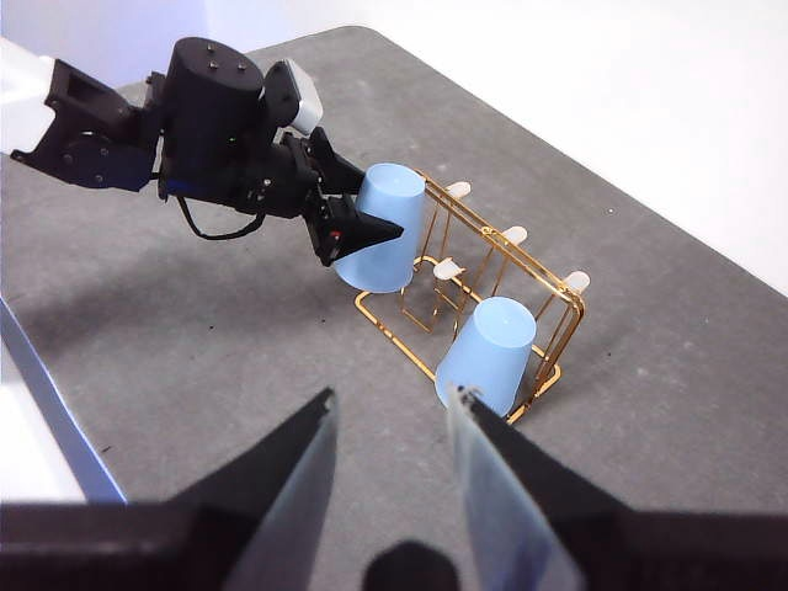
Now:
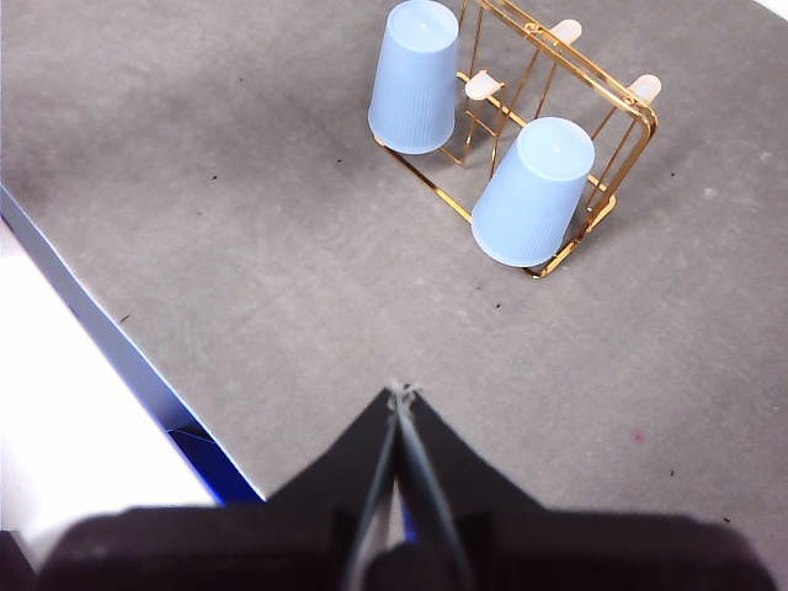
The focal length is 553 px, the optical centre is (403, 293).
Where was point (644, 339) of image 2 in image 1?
hidden
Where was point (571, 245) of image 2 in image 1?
[523, 408]
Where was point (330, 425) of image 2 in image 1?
hidden
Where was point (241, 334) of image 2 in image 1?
hidden
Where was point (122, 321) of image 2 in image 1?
[103, 452]
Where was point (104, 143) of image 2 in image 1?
[117, 291]
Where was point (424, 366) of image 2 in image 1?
[384, 513]
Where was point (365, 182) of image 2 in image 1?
[344, 340]
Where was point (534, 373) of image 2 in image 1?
hidden
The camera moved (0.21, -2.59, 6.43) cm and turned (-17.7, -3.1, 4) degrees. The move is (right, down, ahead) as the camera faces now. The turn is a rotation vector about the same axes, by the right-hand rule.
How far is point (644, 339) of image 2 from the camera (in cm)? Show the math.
In image 1: hidden, so can't triangulate
Estimated depth ≈ 50.0 cm
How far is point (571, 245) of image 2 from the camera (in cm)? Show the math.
In image 1: (523, 408)
Lens distortion: small
With the camera's turn undone = (523, 408) rotated by (17.7, 3.1, -4) degrees = (555, 226)
Shift in y = 226 − 245 = -19 px
Pixels from centre = 226 − 293 = -67 px
Depth = (focal length × move down − pixels from centre × move ahead) / shift = (553 × (-2.59) − (-67) × 6.43) / (-19) = (-1432.27 − (-430.81)) / (-19) = -1001.46 / (-19) = 52.7 cm
